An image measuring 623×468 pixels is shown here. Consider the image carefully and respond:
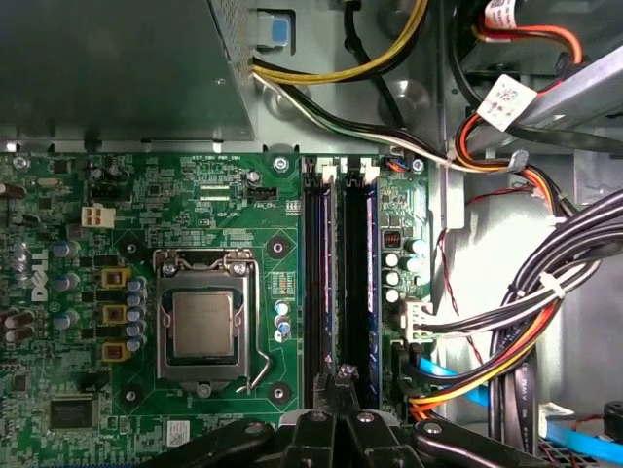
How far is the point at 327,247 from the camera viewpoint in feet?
0.647

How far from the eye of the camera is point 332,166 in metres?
0.200

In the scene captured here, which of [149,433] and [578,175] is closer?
[578,175]

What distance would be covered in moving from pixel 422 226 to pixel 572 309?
0.110 m

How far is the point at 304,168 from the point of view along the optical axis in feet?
0.663

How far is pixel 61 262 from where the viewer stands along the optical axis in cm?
19.5

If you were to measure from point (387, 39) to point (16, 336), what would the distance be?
25.3 cm

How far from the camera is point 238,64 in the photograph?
142 mm

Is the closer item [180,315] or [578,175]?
[578,175]

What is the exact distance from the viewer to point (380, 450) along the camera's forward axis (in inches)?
3.37

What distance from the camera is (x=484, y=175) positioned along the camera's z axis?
22.4 cm

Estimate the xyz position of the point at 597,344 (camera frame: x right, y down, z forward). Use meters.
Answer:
(0.171, 0.063, 0.227)

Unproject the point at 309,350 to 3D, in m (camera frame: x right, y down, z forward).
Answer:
(-0.001, 0.057, 0.197)

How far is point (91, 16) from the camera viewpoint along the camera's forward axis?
9.7 cm

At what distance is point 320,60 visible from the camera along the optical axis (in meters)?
0.217

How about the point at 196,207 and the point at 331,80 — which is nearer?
the point at 331,80

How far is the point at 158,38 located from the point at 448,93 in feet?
0.536

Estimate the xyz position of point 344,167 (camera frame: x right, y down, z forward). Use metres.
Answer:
(0.018, -0.038, 0.203)

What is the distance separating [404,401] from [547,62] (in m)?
0.189

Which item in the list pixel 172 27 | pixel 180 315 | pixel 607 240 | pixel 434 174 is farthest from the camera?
pixel 434 174

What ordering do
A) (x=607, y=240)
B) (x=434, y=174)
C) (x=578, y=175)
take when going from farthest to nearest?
(x=434, y=174) > (x=578, y=175) > (x=607, y=240)

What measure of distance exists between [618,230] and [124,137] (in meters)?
0.227

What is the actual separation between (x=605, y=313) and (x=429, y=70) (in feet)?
0.584
